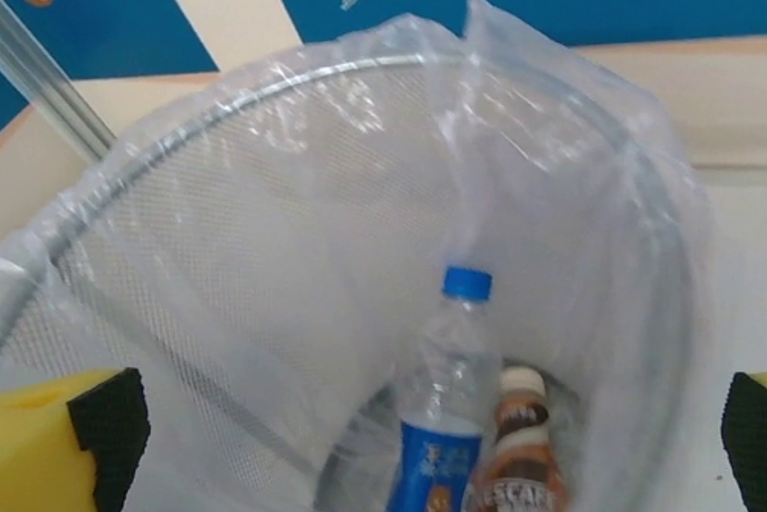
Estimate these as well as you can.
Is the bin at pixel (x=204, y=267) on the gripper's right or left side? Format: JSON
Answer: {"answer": "left"}
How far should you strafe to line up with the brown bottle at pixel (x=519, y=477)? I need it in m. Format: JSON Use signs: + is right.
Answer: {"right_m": 0.051}
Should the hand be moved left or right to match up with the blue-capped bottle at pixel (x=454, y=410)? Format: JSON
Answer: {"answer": "right"}
